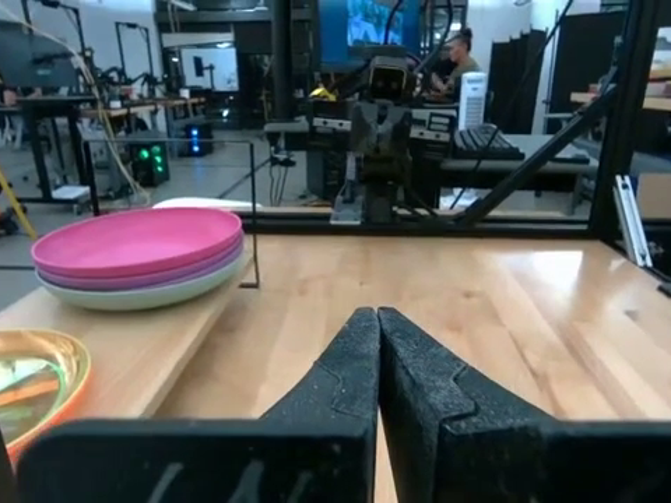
Prompt: Does the surface at x=531, y=171 lie beyond 1100 mm of the camera?
Response: no

Prompt: How much greater is the camera distance to the surface at x=112, y=25 than to the surface at x=494, y=343 in millimetres? A rough figure will do.
Response: 3931 mm

Prompt: Which is the more distant of the surface at x=489, y=291 and the surface at x=35, y=95?
Response: the surface at x=35, y=95

Prompt: Which has the larger depth value, the surface at x=393, y=200 or the surface at x=420, y=95?
Response: the surface at x=393, y=200

Prompt: How far is the surface at x=420, y=95 located from the surface at x=112, y=25 in millimetres? A rough figure will do.
Response: 4840 mm

